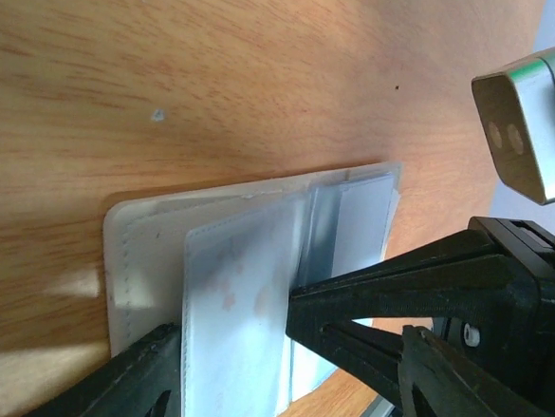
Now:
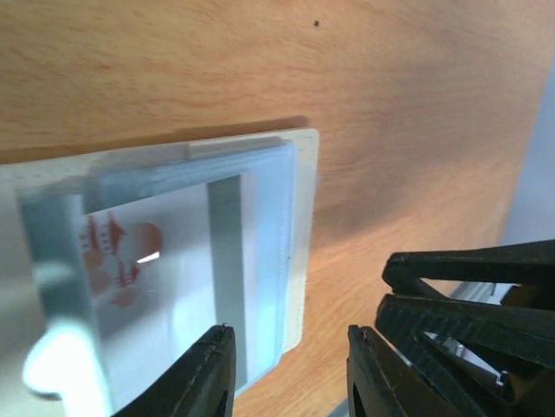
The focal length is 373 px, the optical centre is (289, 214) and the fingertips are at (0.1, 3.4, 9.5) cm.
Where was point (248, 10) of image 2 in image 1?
[368, 76]
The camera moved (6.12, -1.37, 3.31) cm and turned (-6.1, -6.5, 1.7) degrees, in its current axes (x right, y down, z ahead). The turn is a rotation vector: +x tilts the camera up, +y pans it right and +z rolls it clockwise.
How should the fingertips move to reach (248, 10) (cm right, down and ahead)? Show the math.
Match in image 1: (368, 76)
Lens distortion: small
With the camera's turn undone = (368, 76) rotated by (6.1, 6.5, -1.7) degrees = (413, 20)
Parallax in x = 413 − 248 = 165 px
Pixels from centre = 413 − 289 = 124 px
Depth = (focal length × move right − pixels from centre × move ahead) ÷ parallax = (373 × 6.12 − 124 × 3.31) ÷ 165 = (2282.76 − 410.44) ÷ 165 = 1872.32 ÷ 165 = 11.3 cm
Right of the camera = (x − centre x) × depth ÷ focal length = (248 − 289) × 11.3 ÷ 373 = -1.2 cm
Down from the camera = (y − centre y) × depth ÷ focal length = (10 − 214) × 11.3 ÷ 373 = -6.2 cm
From the fingertips = (right, down, depth) − fingertips = (-1.2, -6.2, 11.3) − (0.1, 3.4, 9.5) = (-1.3, -9.6, 1.8) cm
Between the fingers? no
